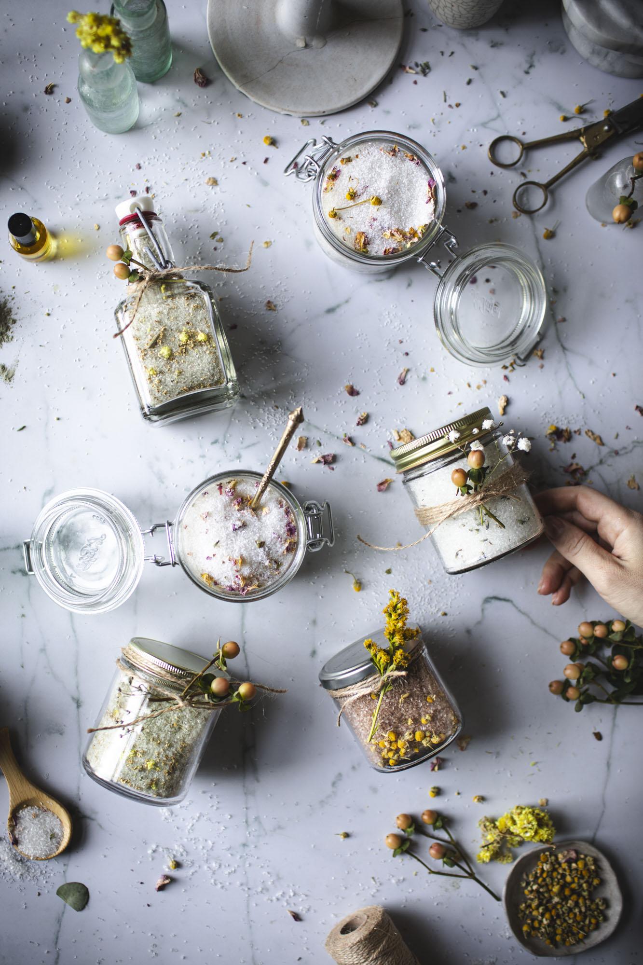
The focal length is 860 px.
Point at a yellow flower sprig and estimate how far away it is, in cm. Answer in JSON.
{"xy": [393, 649], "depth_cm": 57.0}
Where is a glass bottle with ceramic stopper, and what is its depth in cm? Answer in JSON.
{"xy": [169, 324], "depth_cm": 58.1}
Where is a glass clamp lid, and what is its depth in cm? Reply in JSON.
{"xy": [86, 551], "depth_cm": 62.4}
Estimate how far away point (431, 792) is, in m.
0.649
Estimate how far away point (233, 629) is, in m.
0.644
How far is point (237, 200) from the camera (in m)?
0.646
